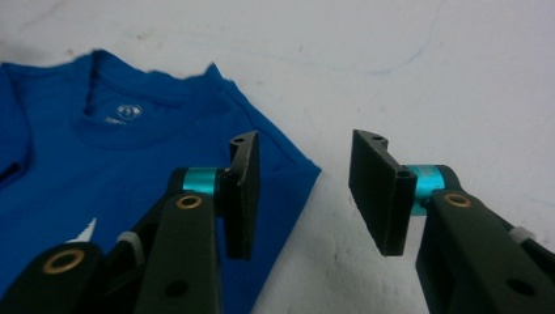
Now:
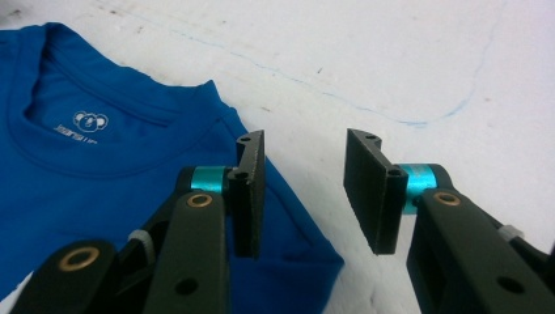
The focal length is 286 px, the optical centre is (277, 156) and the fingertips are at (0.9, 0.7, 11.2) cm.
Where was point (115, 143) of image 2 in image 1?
[147, 123]
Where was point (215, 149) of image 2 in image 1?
[221, 111]
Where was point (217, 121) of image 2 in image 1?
[220, 90]
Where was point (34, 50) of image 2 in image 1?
[85, 71]
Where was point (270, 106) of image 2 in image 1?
[263, 80]
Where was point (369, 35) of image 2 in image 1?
[340, 15]
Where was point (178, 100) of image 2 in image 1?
[191, 86]
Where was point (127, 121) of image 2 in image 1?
[155, 107]
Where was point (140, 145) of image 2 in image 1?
[164, 123]
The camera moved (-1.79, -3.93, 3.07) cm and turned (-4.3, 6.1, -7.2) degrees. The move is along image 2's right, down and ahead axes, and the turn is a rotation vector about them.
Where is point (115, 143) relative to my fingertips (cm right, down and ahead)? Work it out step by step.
Same point in image 1: (147, 123)
Lens distortion: small
With the camera's turn undone = (147, 123) rotated by (4.3, -6.1, 7.2) degrees = (113, 79)
Disparity in y = 79 - 143 = -64 px
Pixels from centre = 79 - 156 = -77 px
Depth = (focal length * move down - pixels from centre * move ahead) / disparity = (286 * (-3.93) - (-77) * 3.07) / (-64) = (-1123.98 - (-236.39)) / (-64) = -887.59 / (-64) = 13.9 cm
Right of the camera = (x - centre x) * depth / focal length = (115 - 277) * 13.9 / 286 = -7.9 cm
Down from the camera = (y - centre y) * depth / focal length = (143 - 156) * 13.9 / 286 = -0.6 cm
From the fingertips = (right, down, depth) - fingertips = (-7.9, -0.6, 13.9) - (0.9, 0.7, 11.2) = (-8.8, -1.3, 2.7) cm
Is that point where the fingertips would close? no
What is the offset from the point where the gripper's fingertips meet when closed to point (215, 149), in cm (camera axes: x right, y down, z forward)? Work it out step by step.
Same point in image 1: (221, 111)
Lens distortion: small
With the camera's turn undone = (221, 111) rotated by (4.3, -6.1, 7.2) degrees = (195, 78)
Disparity in y = 78 - 149 = -71 px
Pixels from centre = 78 - 156 = -78 px
Depth = (focal length * move down - pixels from centre * move ahead) / disparity = (286 * (-3.93) - (-78) * 3.07) / (-71) = (-1123.98 - (-239.46)) / (-71) = -884.52 / (-71) = 12.5 cm
Right of the camera = (x - centre x) * depth / focal length = (215 - 277) * 12.5 / 286 = -2.7 cm
Down from the camera = (y - centre y) * depth / focal length = (149 - 156) * 12.5 / 286 = -0.3 cm
From the fingertips = (right, down, depth) - fingertips = (-2.7, -0.3, 12.5) - (0.9, 0.7, 11.2) = (-3.6, -1.0, 1.3) cm
Is that point where the fingertips would close? maybe
